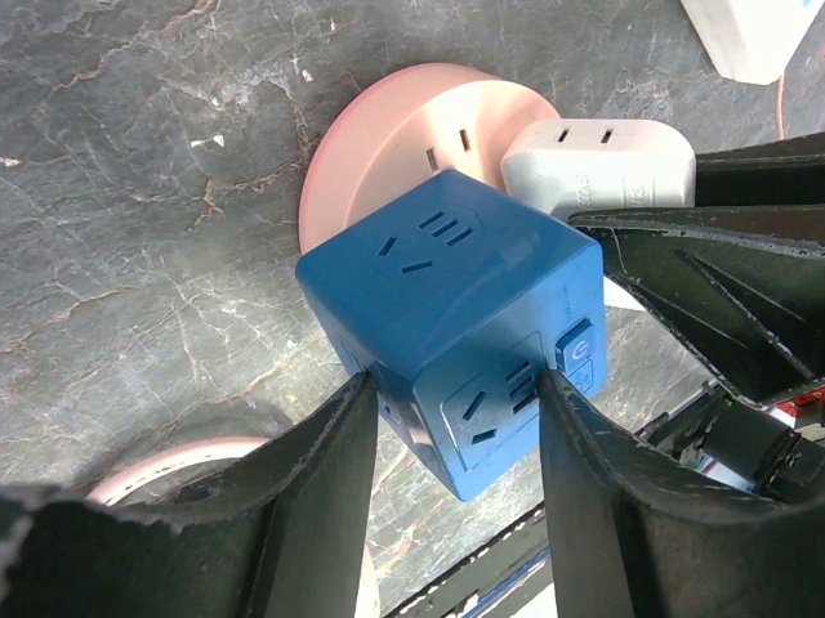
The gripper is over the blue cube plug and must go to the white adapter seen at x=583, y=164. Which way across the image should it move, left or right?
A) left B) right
B) right
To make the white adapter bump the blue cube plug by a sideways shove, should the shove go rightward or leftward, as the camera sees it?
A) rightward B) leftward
B) leftward
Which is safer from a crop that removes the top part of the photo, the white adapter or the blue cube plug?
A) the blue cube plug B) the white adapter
A) the blue cube plug
